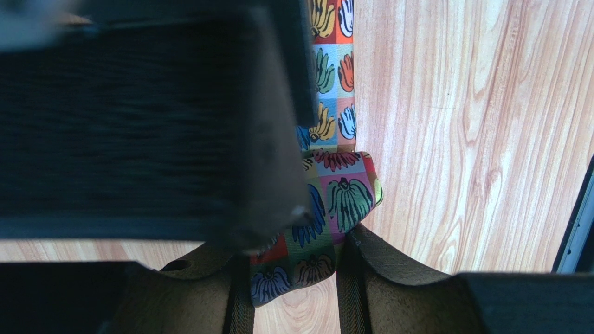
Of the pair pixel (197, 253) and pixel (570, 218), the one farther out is pixel (570, 218).
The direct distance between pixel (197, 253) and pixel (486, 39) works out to 14.9 cm.
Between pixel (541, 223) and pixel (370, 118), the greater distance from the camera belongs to pixel (541, 223).
